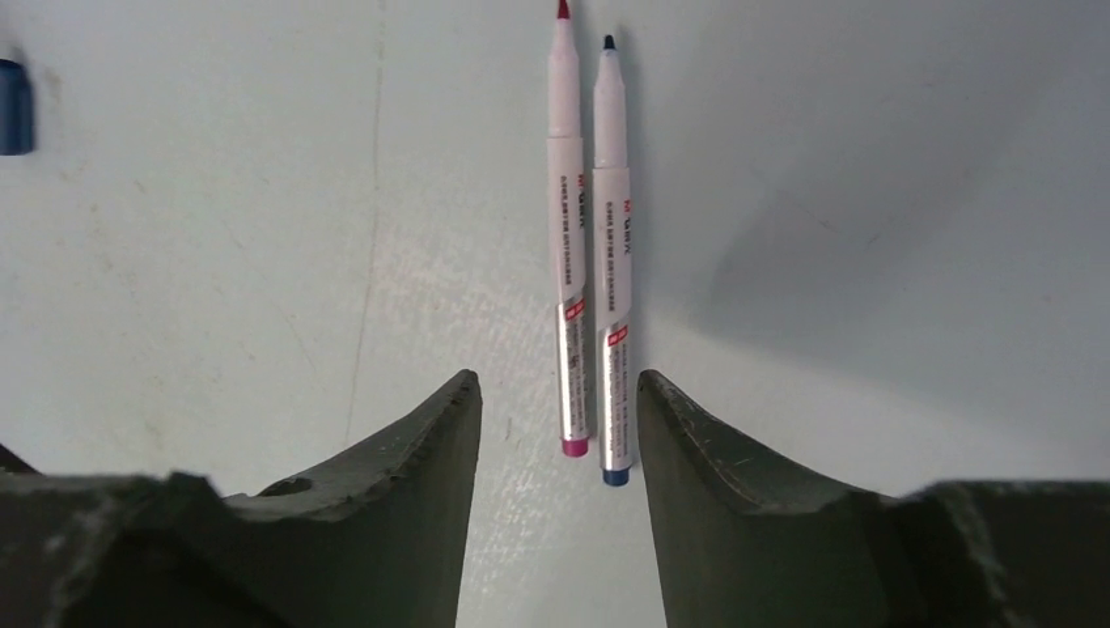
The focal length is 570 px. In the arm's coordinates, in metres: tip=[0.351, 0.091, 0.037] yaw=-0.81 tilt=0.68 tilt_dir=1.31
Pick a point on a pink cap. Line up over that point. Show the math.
Pink cap: at (576, 448)
Where the gripper would land: (588, 351)
Offset right in the picture ≈ -0.003 m
Offset up in the picture ≈ -0.033 m
Picture right, in the arm's axes = (cos(yaw), sin(yaw)) = (cos(-0.81), sin(-0.81)) = (0.689, -0.724)
Picture up, in the arm's axes = (-sin(yaw), cos(yaw)) = (0.724, 0.689)
Move = offset right · picture right + offset up · picture up = -0.003 · (0.689, -0.724) + (-0.033) · (0.724, 0.689) = (-0.026, -0.021) m
Goal = tip + move = (0.351, 0.091) + (-0.026, -0.021) = (0.325, 0.070) m
Length of the move = √((-0.026)² + (-0.021)²) = 0.033 m
Lined up before the move (within 0.02 m)? 0.033 ≥ 0.02, so no
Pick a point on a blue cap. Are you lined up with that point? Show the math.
Blue cap: at (614, 478)
Where the gripper would land: (588, 351)
Offset right in the picture ≈ 0.010 m
Offset up in the picture ≈ -0.044 m
Picture right, in the arm's axes = (cos(yaw), sin(yaw)) = (cos(-0.81), sin(-0.81)) = (0.689, -0.724)
Picture up, in the arm's axes = (-sin(yaw), cos(yaw)) = (0.724, 0.689)
Move = offset right · picture right + offset up · picture up = 0.010 · (0.689, -0.724) + (-0.044) · (0.724, 0.689) = (-0.025, -0.038) m
Goal = tip + move = (0.351, 0.091) + (-0.025, -0.038) = (0.326, 0.053) m
Length of the move = √((-0.025)² + (-0.038)²) = 0.045 m
Lined up (within 0.02 m)? 0.045 ≥ 0.02, so no
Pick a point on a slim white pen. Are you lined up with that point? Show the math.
Slim white pen: at (610, 130)
Where the gripper would land: (588, 351)
Offset right in the picture ≈ 0.006 m
Offset up in the picture ≈ 0.063 m
Picture right, in the arm's axes = (cos(yaw), sin(yaw)) = (cos(-0.81), sin(-0.81)) = (0.689, -0.724)
Picture up, in the arm's axes = (-sin(yaw), cos(yaw)) = (0.724, 0.689)
Move = offset right · picture right + offset up · picture up = 0.006 · (0.689, -0.724) + 0.063 · (0.724, 0.689) = (0.050, 0.039) m
Goal = tip + move = (0.351, 0.091) + (0.050, 0.039) = (0.401, 0.130) m
Length of the move = √(0.050² + 0.039²) = 0.063 m
Lined up (within 0.02 m)? 0.063 ≥ 0.02, so no
